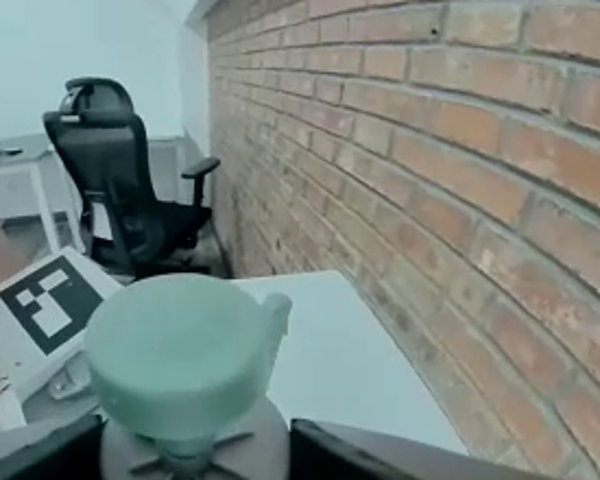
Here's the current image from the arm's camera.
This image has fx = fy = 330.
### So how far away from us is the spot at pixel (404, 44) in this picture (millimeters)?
466

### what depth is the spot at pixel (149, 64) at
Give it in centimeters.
193.2

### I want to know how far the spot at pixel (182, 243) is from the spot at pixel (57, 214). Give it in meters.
1.177

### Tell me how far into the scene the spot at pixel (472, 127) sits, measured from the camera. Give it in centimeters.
38.8

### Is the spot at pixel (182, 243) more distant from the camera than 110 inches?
no

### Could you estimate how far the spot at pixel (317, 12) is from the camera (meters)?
0.668

